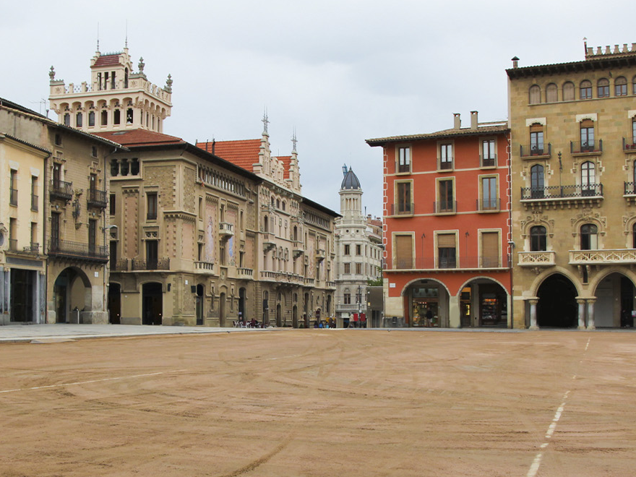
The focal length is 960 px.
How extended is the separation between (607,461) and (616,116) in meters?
57.8

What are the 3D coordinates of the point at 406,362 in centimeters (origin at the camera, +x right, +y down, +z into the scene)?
(232, 327, 2559)

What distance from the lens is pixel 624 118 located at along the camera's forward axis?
64625 millimetres

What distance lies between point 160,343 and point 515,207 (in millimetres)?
36473

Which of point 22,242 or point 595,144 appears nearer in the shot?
point 22,242

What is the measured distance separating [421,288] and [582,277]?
1170 centimetres

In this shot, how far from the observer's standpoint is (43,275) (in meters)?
57.0

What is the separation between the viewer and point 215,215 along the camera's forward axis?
7952 cm

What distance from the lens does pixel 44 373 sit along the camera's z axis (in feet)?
65.1

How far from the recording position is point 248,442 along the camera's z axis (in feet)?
36.8

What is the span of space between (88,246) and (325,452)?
183ft

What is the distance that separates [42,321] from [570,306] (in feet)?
117

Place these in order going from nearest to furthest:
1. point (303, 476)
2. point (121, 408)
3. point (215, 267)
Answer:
point (303, 476), point (121, 408), point (215, 267)

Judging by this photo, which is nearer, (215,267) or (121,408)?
(121,408)

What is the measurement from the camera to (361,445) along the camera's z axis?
1126 centimetres

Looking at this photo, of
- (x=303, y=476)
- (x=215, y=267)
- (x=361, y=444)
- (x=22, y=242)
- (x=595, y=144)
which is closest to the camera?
(x=303, y=476)

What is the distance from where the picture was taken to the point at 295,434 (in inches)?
471

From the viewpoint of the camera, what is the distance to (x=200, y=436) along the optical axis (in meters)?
11.6

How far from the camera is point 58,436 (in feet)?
37.3

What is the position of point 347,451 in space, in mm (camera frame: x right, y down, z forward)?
(321, 2382, 10832)

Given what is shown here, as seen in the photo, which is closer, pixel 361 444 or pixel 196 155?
pixel 361 444

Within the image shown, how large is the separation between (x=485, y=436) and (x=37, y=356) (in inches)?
652

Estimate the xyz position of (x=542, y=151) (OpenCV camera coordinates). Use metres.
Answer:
(15.23, -5.94, 66.02)
